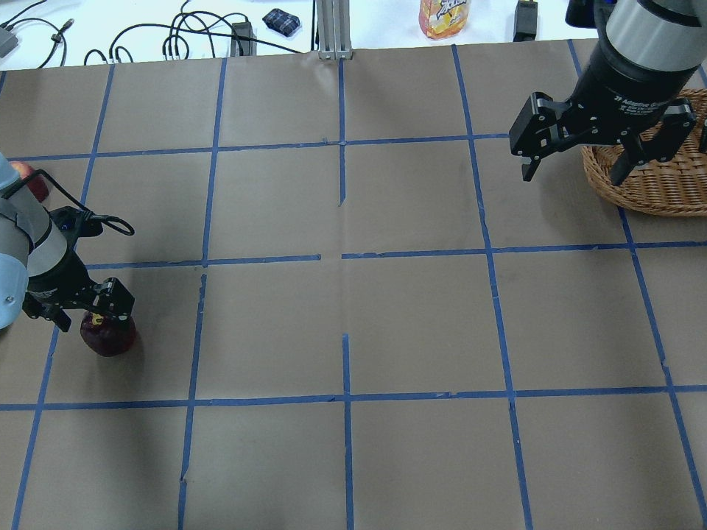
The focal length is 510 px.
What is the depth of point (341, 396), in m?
0.787
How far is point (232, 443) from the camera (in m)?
0.768
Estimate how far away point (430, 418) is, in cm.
76.7
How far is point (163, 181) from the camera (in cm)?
97.0
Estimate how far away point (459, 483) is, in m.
0.727
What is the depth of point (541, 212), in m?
0.901
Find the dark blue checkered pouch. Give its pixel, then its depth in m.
(283, 23), 1.206 m
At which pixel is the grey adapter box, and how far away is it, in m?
(0, 40), 1.228 m
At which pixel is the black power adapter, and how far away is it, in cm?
(526, 13), 116.1 cm
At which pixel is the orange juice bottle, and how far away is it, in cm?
(438, 19), 114.3 cm
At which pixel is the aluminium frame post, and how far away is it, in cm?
(334, 41), 102.7 cm
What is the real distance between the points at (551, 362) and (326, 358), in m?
0.347
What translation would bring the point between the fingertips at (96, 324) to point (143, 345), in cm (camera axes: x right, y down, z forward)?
5.2, 4.0, 5.3
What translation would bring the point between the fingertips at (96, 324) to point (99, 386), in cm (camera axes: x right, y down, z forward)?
-0.8, 9.9, 2.6
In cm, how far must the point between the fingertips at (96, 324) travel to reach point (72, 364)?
10.3
